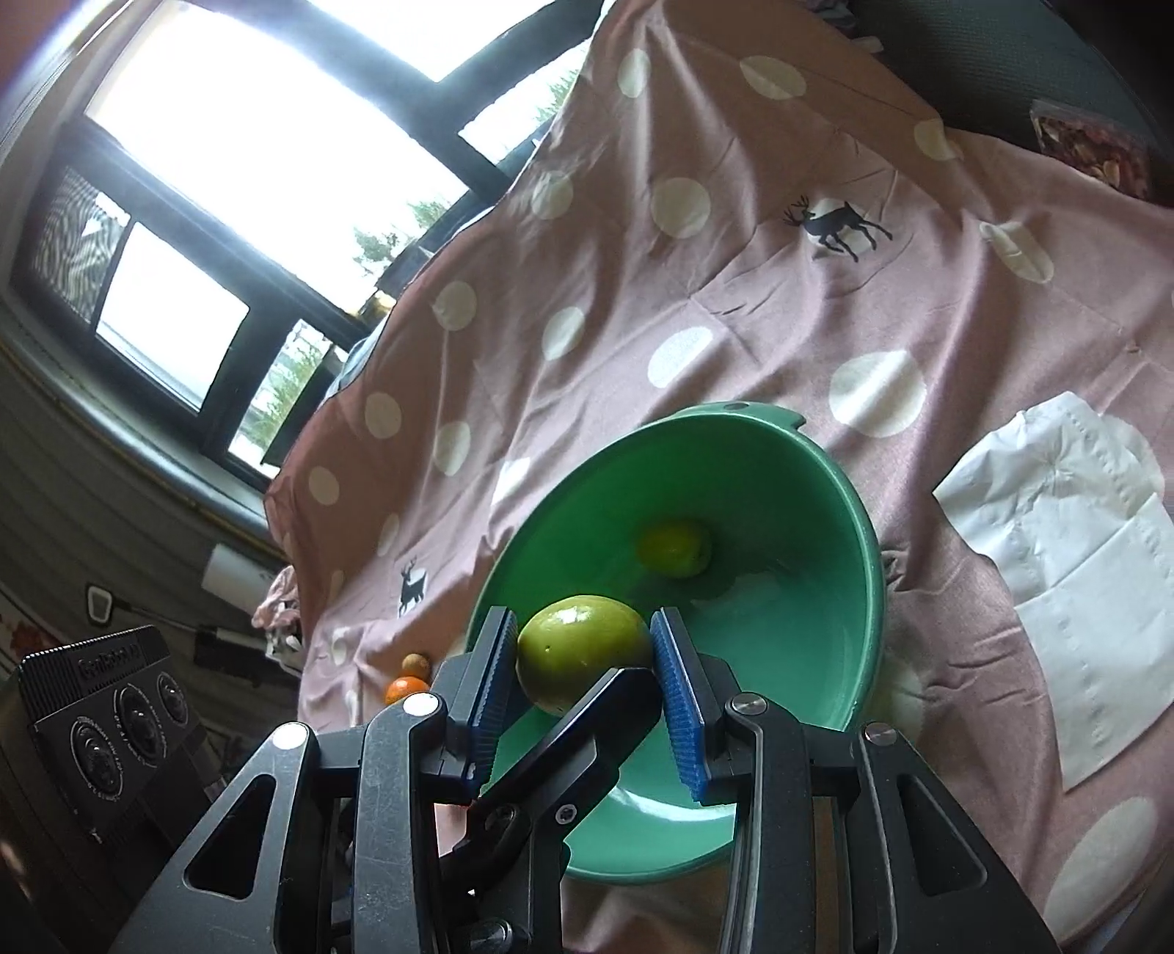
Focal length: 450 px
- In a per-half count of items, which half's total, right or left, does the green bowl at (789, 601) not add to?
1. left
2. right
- 1.
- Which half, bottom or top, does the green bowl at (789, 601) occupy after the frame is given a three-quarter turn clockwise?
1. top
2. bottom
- 1.
